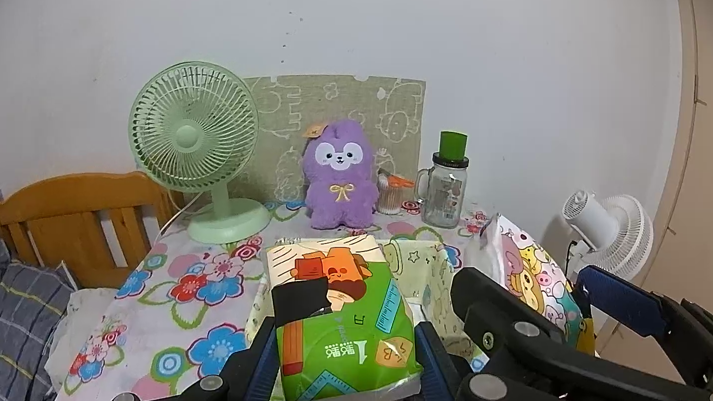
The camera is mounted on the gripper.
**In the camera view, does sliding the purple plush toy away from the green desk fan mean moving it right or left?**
Right.

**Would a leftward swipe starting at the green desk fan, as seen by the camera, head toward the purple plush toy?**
No.

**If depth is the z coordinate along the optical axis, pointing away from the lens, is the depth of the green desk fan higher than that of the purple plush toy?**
No.

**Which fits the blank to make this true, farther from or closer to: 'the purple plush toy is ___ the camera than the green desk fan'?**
Farther from.

